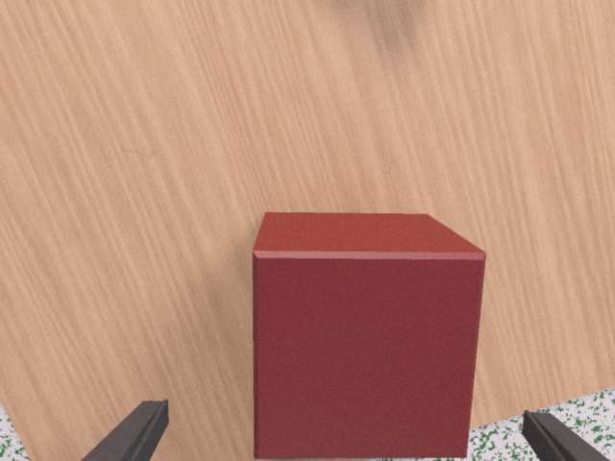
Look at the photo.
Out of the point at column 220, row 77 and the block at column 363, row 336, the one further from the camera is the point at column 220, row 77.
As the crow flies, the block at column 363, row 336 to the point at column 206, row 421 is 9 cm.
A straight line from the point at column 220, row 77 to the point at column 470, row 80 would be 8 cm long.
Between the point at column 387, row 435 and the point at column 110, row 45, the one more in the foreground is the point at column 387, row 435.
The point at column 206, row 421 lies at roughly 18 cm from the camera.
Straight-line distance, the point at column 67, row 423 to the point at column 368, row 215: 13 cm.
